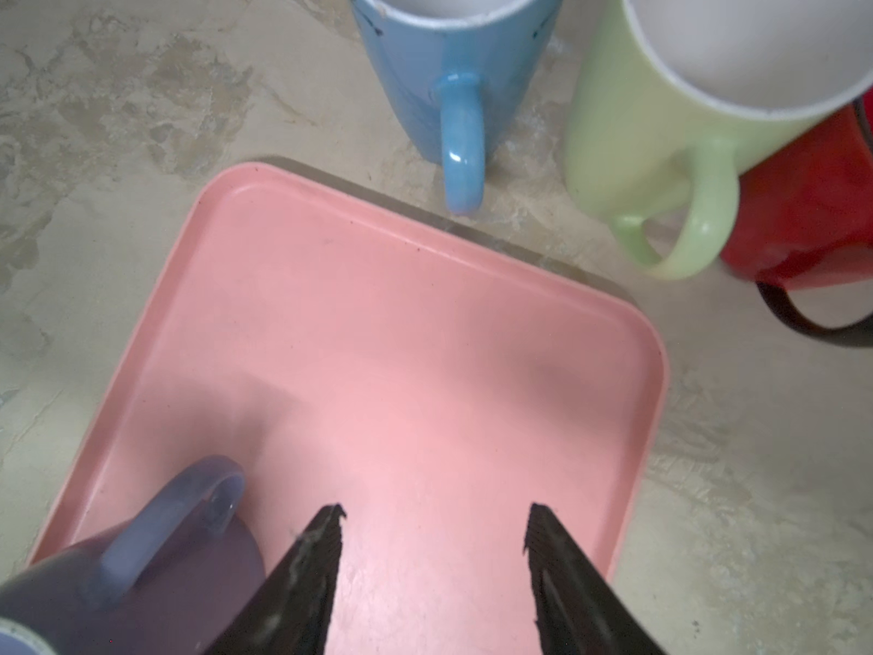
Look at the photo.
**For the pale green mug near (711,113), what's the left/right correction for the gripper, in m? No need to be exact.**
Right: 0.08 metres.

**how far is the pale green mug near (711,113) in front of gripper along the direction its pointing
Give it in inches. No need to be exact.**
2 inches.

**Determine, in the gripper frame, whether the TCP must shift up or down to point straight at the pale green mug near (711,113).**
Up.

